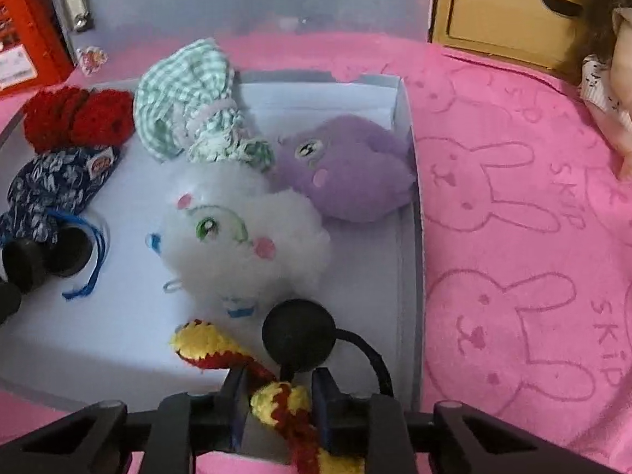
Suppose the purple plush at (349, 166) is centered in the frame; which way should the camera turn to center the white plush at (239, 245) instead, left or right? -> left
Which direction, left or right, would you tug the white shallow box at (60, 353) to get it nearer the middle of the image? -> right
Calling sorted(objects, key=lambda o: o.y) on pixel coordinates with y pointing down, which is last, the purple plush at (349, 166) or the white plush at (239, 245)? -> the white plush
